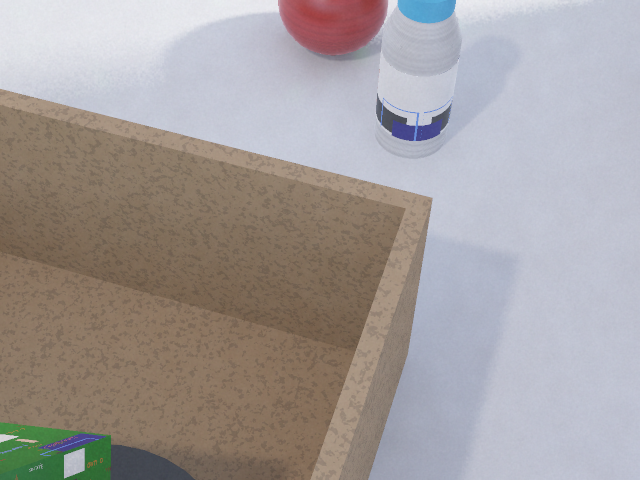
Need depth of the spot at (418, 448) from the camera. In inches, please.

19.7 inches

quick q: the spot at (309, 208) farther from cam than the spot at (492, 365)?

Nope

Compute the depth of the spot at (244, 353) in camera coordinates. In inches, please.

20.6 inches

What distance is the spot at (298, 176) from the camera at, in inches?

17.4 inches

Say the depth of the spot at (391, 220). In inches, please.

17.3 inches

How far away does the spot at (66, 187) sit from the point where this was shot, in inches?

19.5 inches

